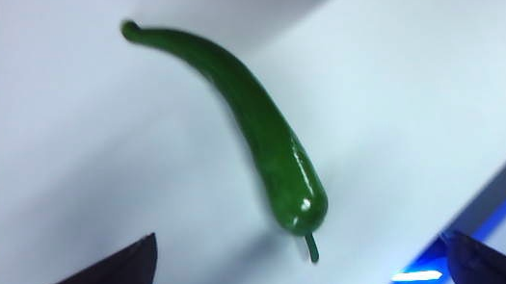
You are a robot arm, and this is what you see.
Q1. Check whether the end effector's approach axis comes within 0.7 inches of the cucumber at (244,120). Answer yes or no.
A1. No

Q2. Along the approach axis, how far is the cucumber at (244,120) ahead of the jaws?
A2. 11.9 centimeters

